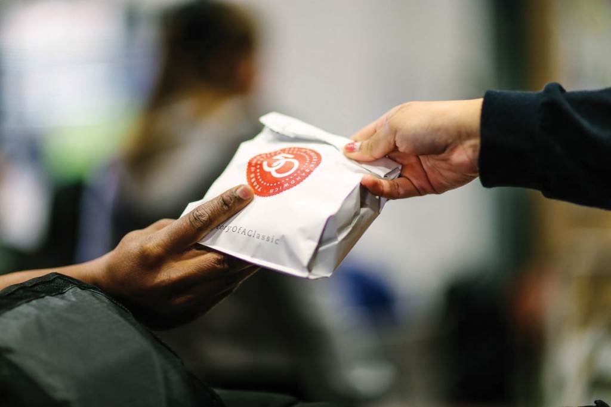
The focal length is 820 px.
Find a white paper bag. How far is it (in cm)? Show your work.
Position in the image: (296, 199)
Edges: (201, 240), (393, 162)
Size in pixels = sqrt((393 - 201)^2 + (240 - 162)^2) = 207 px
Physical size ≈ 17.0 cm
Distance from the camera = focal length * physical size / size in pixels = 820 * 17.0 / 207 = 67.3 cm
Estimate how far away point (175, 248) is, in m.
0.680
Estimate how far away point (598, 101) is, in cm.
63.2
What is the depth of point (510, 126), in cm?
64.3
